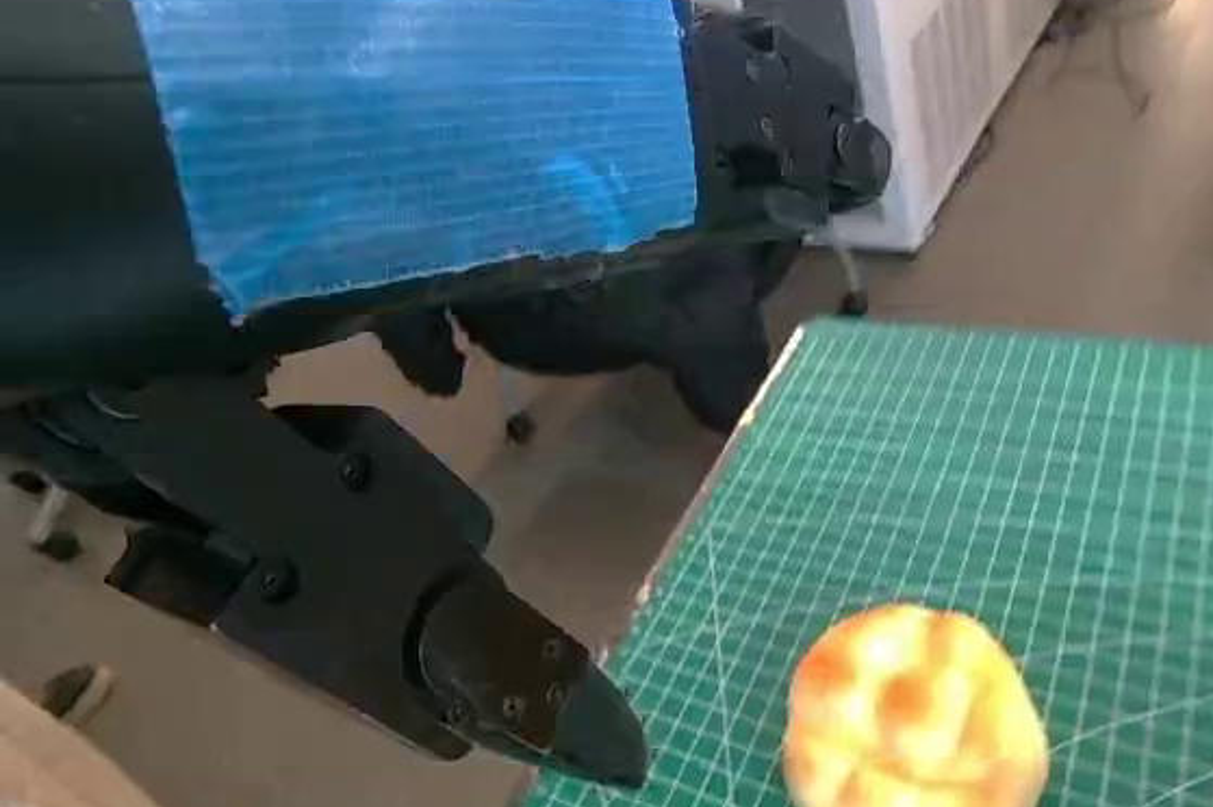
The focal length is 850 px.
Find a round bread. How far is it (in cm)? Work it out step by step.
Pixel: (912, 743)
Edge pixels: (792, 805), (1023, 679)
Apparent span = sqrt((1023 - 792)**2 + (805 - 679)**2) = 263 px
True span ~ 7.6 cm
Depth = focal length * true span / apparent span = 850 * 7.6 / 263 = 24.6 cm
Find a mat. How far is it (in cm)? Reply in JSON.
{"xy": [1086, 493], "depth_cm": 33.3}
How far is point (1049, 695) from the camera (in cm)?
27.6
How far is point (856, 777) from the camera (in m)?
0.229
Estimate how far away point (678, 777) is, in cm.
28.9
